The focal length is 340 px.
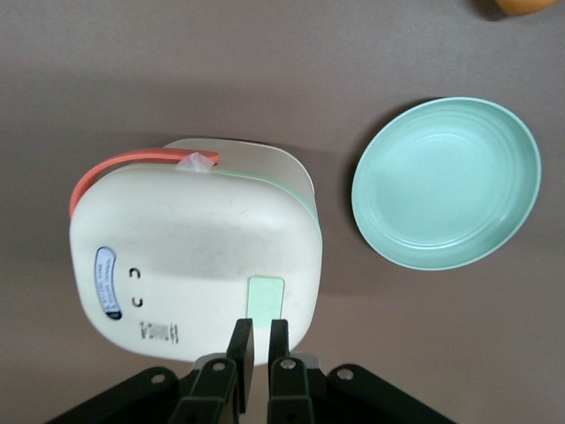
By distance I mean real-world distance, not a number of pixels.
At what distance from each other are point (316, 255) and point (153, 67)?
0.898 feet

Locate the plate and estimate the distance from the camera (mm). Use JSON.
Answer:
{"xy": [447, 182], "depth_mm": 385}

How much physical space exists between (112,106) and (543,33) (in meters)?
0.45

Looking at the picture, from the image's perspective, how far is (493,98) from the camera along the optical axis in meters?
0.35

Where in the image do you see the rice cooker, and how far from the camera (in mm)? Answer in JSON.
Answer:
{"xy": [190, 252], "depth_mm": 231}

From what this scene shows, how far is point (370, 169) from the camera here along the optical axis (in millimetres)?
379

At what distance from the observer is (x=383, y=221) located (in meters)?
0.41

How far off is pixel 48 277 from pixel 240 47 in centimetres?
40.9

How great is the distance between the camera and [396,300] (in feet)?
1.50

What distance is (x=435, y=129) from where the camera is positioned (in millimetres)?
362

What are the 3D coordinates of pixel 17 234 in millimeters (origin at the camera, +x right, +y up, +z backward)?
(-360, -29, -450)

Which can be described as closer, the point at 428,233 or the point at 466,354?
the point at 428,233

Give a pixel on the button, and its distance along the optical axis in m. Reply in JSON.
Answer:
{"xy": [265, 298], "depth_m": 0.243}

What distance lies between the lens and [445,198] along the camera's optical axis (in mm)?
391

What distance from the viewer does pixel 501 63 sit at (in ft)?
1.12

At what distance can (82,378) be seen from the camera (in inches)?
21.64

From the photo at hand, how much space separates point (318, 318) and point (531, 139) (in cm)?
33.0

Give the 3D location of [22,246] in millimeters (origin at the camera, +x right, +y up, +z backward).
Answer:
(-358, -46, -457)

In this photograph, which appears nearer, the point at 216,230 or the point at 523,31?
the point at 216,230

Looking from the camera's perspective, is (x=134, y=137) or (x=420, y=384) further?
(x=420, y=384)
